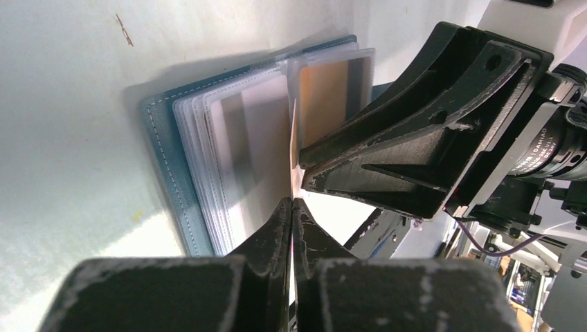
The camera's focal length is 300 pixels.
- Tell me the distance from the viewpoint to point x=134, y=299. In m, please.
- Approx. 0.031 metres.
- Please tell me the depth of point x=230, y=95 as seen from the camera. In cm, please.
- Approx. 12.9 centimetres.
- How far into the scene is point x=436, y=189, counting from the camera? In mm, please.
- Approx. 168 millimetres.
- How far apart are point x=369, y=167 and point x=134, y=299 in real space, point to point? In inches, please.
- Approx. 5.9 inches.
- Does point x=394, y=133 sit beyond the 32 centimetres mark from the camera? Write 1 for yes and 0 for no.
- 0
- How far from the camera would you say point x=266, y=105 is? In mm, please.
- Approx. 150 millimetres.
